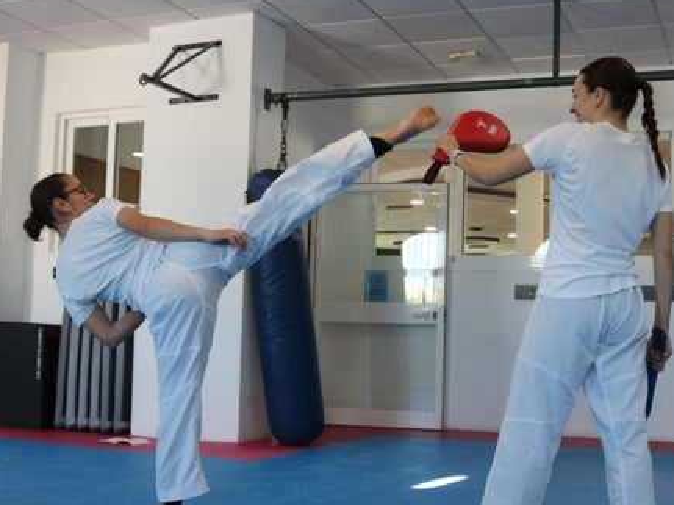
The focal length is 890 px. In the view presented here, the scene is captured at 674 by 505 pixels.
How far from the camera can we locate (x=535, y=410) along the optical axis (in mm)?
2556

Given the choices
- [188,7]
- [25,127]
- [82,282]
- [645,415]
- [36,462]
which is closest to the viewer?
[645,415]

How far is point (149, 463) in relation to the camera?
4945 mm

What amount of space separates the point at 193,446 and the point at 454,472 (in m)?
2.18

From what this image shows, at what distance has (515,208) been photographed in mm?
7154

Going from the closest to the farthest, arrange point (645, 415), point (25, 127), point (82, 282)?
point (645, 415)
point (82, 282)
point (25, 127)

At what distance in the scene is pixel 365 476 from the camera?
182 inches

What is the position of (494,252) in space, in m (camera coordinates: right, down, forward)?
(1.27, 0.00, 7.11)

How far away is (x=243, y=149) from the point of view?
20.3 feet

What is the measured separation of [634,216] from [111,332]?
184cm

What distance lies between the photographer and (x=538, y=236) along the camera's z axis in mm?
7041

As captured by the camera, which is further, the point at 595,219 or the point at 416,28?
the point at 416,28

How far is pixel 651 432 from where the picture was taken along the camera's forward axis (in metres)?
6.46

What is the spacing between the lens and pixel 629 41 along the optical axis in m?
6.35

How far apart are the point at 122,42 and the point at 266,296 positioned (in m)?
2.58

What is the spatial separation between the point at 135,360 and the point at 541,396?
4380 mm

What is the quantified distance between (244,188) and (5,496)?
2805 mm

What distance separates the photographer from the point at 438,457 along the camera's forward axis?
17.8 ft

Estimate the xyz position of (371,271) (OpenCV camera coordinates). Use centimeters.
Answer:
(29, 16, 749)

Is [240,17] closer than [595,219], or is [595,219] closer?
[595,219]

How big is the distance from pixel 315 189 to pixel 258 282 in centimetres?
300

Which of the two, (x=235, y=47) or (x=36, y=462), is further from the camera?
(x=235, y=47)

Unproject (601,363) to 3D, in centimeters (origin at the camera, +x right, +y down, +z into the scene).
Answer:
(78, 33, 259)
